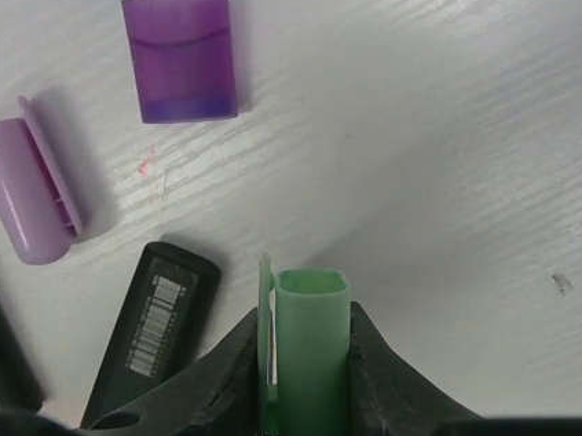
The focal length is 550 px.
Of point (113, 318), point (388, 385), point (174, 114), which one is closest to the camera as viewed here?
point (388, 385)

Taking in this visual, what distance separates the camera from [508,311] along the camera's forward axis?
0.15 meters

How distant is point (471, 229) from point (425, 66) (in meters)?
0.05

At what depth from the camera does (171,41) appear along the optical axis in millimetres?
137

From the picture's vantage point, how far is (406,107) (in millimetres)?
145

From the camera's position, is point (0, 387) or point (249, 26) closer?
point (249, 26)

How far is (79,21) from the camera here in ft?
0.50

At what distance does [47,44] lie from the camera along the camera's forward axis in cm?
15.7

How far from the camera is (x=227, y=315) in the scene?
16.9cm

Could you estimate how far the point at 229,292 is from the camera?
167 millimetres

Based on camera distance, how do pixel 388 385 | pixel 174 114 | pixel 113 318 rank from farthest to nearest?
pixel 113 318 > pixel 174 114 > pixel 388 385

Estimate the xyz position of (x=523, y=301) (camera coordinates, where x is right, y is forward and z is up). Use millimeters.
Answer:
(68, 154, -24)

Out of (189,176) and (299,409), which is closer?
(299,409)

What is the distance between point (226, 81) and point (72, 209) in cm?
5.8

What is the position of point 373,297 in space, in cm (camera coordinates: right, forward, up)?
(2.5, 16.0, -2.4)

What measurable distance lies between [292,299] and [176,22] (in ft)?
0.25

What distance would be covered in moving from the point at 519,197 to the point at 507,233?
11 mm

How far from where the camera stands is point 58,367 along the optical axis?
0.18 m

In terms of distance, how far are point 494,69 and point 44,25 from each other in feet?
0.40

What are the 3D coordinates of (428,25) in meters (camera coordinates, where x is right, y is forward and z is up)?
(0.035, 0.139, 0.049)

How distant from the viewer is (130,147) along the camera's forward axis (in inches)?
6.32

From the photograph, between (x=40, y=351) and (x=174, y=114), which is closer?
(x=174, y=114)

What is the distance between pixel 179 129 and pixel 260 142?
23mm
